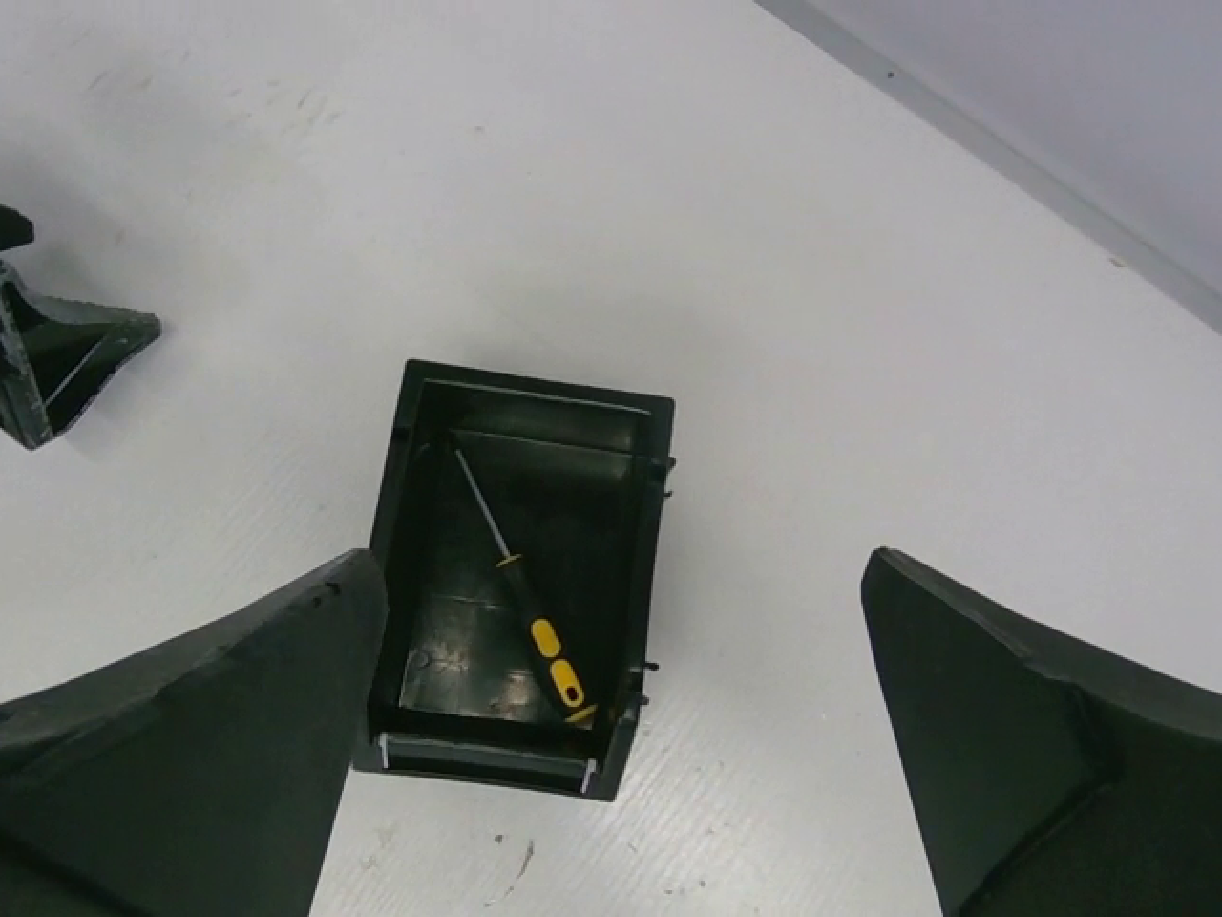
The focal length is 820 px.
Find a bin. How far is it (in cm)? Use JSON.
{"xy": [396, 497], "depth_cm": 35.0}
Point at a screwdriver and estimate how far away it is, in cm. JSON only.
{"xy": [533, 631], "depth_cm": 39.6}
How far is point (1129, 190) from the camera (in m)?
0.48
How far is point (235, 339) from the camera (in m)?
0.43
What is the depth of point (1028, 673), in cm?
8.7
